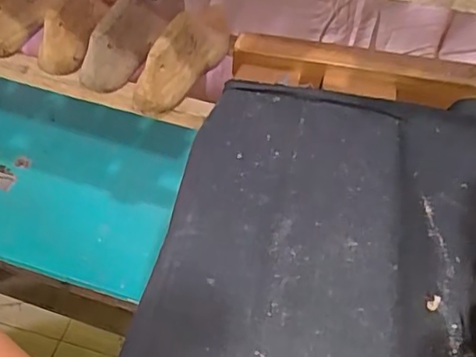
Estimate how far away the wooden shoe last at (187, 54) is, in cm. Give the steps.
Edges: (224, 12), (133, 104)
Real size: about 16.4 cm
Size in the image = sqrt((224 - 133)^2 + (104 - 12)^2) = 129 px
Focal length: about 570 px
Distance from the camera = focal length * real size / size in the image = 570 * 16.4 / 129 = 72.5 cm
